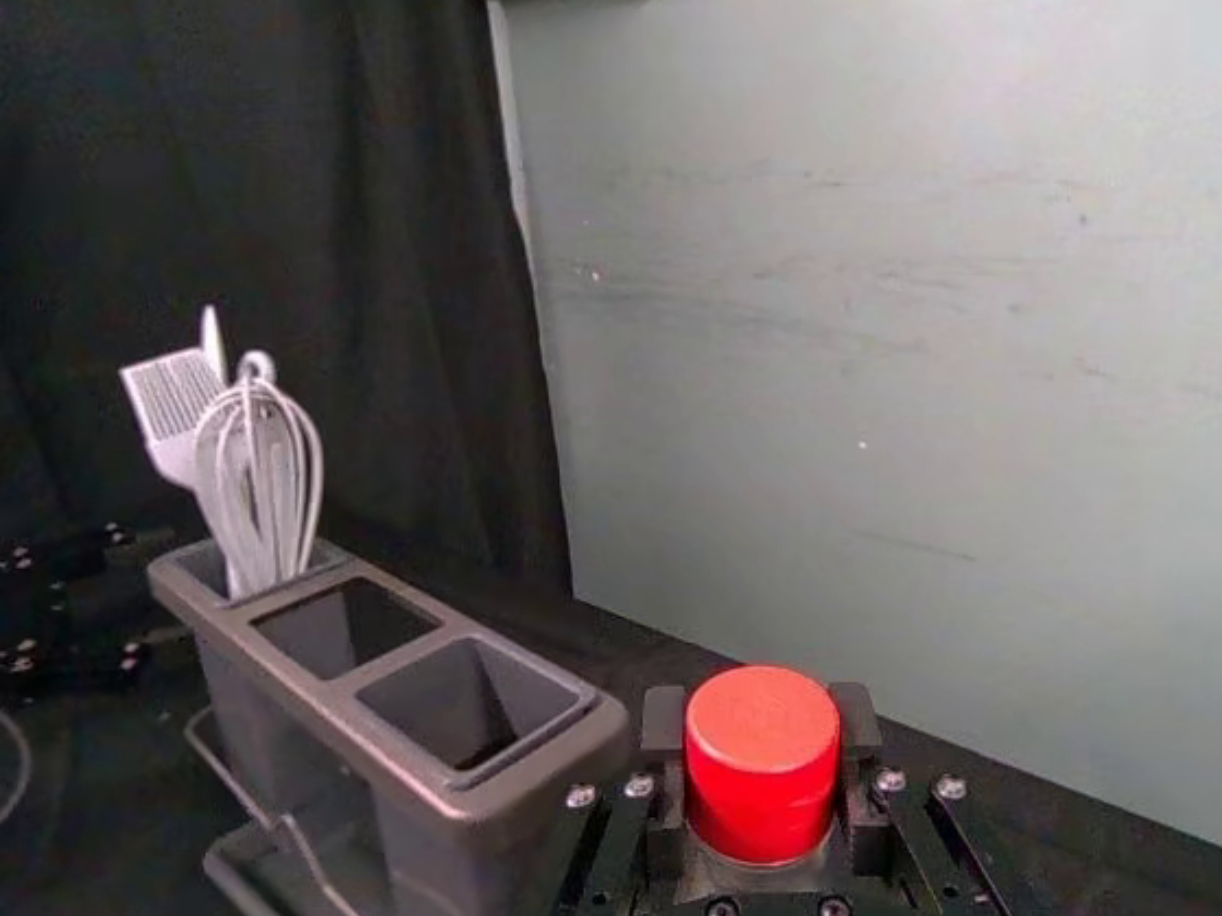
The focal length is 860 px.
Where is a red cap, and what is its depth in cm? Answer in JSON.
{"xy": [761, 761], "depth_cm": 12.6}
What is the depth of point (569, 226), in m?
0.954
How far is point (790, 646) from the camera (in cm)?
92.7
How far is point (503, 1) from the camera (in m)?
0.918
